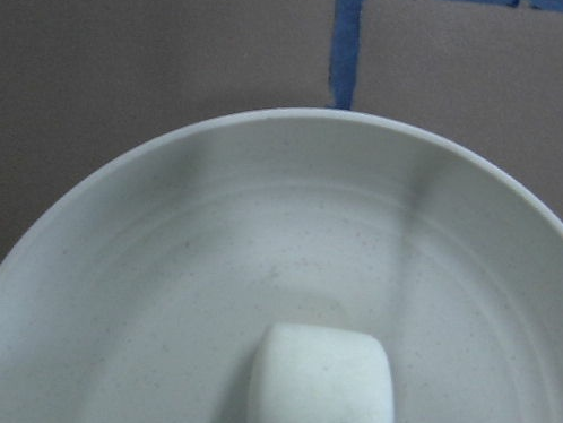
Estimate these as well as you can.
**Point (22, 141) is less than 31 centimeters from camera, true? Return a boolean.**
True

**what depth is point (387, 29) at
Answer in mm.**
185 millimeters

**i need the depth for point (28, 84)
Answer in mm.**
179 millimeters

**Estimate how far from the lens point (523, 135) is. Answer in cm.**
18.3 centimeters

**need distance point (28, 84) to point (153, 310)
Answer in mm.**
89 millimeters

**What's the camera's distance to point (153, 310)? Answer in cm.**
16.8 centimeters

